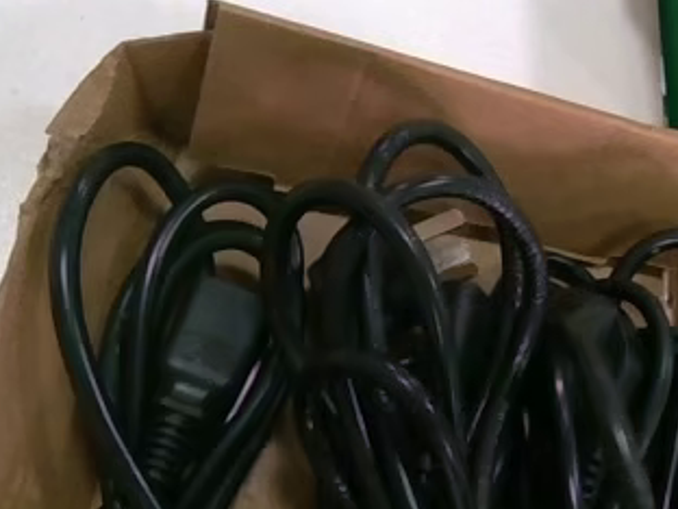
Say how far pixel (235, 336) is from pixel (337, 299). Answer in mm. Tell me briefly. Going straight from pixel (235, 336) to pixel (337, 299) covers 55 mm.
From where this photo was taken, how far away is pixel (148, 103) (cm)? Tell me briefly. The camera is separated from pixel (148, 103) by 24.8 cm.
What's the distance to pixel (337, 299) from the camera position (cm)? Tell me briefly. Pixel (337, 299) has a depth from the camera of 18.8 cm.
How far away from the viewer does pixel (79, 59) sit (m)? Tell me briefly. Looking through the camera, pixel (79, 59) is about 0.285 m away.
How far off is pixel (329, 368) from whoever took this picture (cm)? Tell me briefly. In camera coordinates, pixel (329, 368) has a depth of 16.8 cm.
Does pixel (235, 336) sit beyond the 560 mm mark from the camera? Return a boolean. false
